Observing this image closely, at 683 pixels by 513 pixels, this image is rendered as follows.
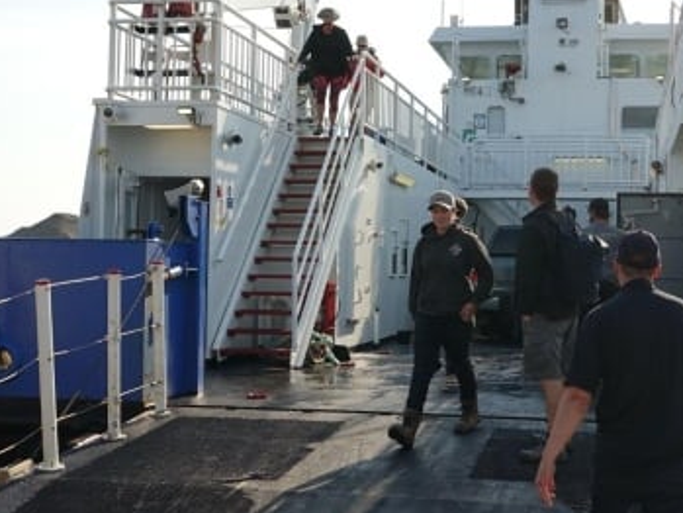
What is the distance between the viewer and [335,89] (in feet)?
41.6

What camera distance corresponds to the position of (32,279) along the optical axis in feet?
24.4

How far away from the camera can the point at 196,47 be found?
10.7 m

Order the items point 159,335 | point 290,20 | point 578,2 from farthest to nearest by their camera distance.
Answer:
point 578,2 → point 290,20 → point 159,335

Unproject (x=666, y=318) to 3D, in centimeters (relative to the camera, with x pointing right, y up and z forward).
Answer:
(117, -22, 382)

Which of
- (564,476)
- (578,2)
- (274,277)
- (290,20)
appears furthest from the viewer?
(578,2)

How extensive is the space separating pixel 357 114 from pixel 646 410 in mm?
8878

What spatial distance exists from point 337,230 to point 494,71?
34.2ft

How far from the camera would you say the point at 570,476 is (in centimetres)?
582

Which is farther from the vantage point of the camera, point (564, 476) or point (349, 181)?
point (349, 181)

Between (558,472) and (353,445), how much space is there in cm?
130

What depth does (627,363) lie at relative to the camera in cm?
382

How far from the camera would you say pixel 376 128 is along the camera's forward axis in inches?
521

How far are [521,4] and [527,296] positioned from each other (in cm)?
1565

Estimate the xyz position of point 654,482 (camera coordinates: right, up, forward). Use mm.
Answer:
(1117, -809, 3788)

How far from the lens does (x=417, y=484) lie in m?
5.70

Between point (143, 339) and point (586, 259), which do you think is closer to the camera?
point (586, 259)

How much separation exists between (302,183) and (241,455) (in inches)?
225

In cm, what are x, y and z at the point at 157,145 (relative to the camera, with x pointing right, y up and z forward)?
(-169, 103, 1028)

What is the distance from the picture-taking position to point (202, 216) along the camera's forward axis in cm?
838

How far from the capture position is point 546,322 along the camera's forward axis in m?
5.92

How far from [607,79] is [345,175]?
370 inches

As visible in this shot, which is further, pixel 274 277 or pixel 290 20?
pixel 290 20
